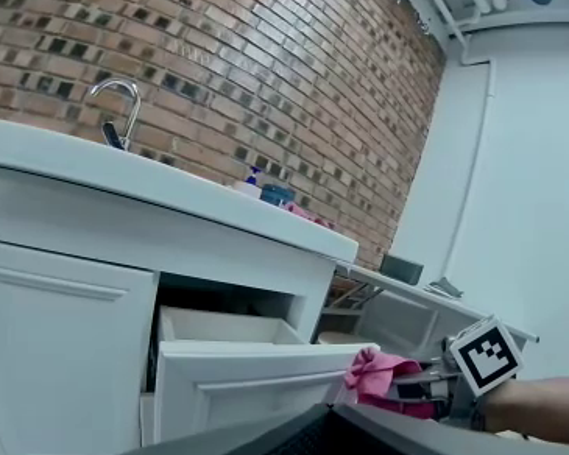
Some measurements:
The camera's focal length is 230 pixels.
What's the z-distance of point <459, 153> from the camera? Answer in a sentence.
The camera sees point <459, 153> at a depth of 1156mm.
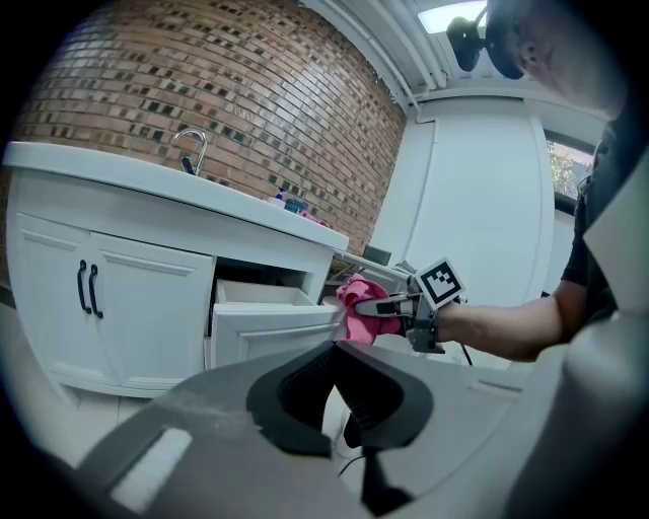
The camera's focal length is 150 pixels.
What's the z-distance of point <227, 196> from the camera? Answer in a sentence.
The camera sees point <227, 196> at a depth of 249mm.
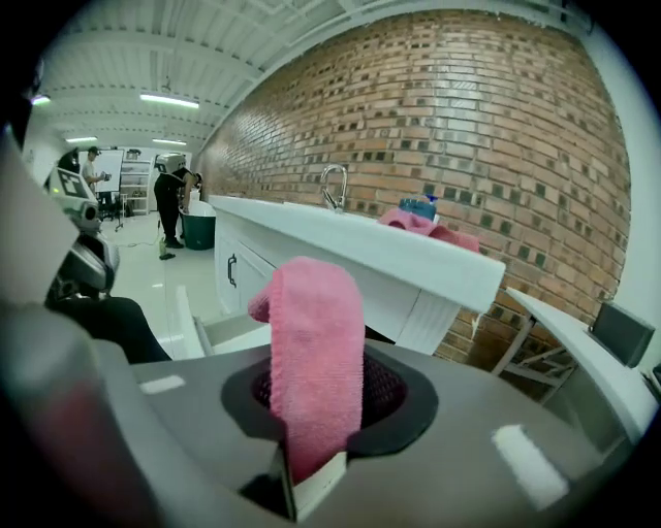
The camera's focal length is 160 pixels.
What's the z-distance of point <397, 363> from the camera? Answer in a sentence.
The camera sees point <397, 363> at a depth of 67mm.
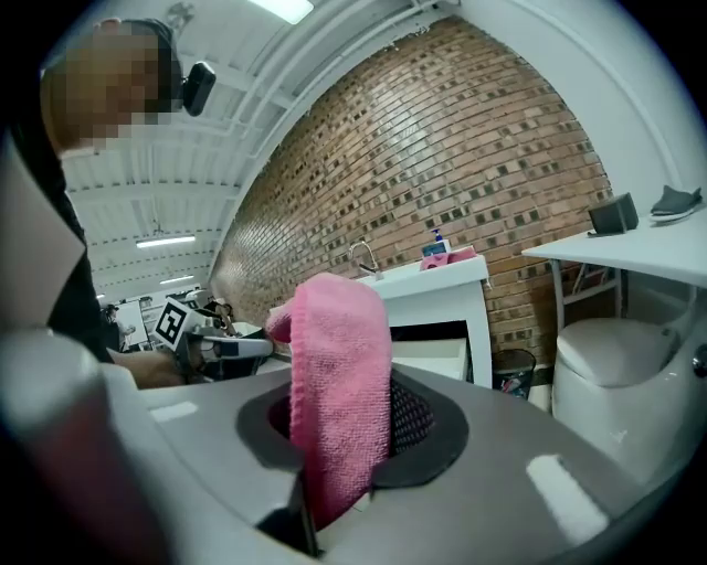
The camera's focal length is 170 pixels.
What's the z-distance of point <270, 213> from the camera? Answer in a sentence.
The camera sees point <270, 213> at a depth of 1677mm.
